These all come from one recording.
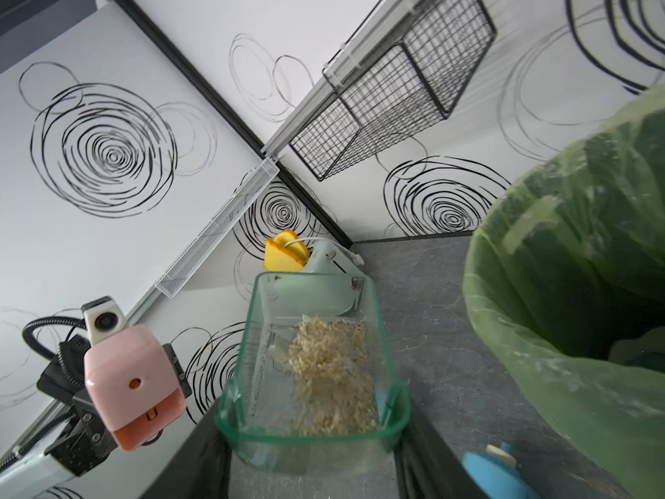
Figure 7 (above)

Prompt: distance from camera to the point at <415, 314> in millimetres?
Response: 581mm

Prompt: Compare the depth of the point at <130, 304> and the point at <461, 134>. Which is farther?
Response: the point at <130, 304>

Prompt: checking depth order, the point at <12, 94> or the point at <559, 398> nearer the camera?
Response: the point at <559, 398>

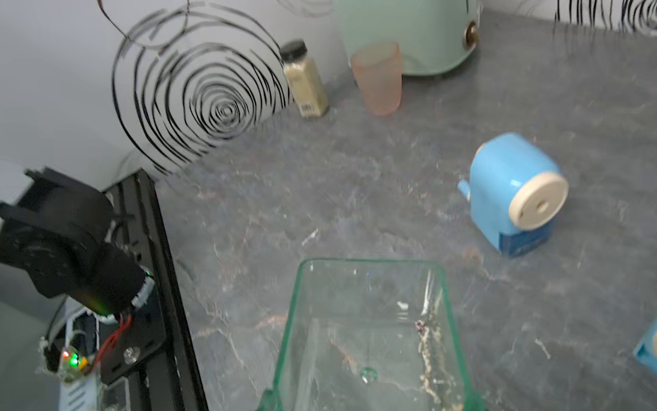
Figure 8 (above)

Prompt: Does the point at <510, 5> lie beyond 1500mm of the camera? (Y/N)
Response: N

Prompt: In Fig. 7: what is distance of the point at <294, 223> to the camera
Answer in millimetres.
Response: 953mm

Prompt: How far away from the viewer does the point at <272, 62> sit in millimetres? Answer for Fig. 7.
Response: 608mm

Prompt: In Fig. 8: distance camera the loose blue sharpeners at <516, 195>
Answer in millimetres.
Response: 251mm

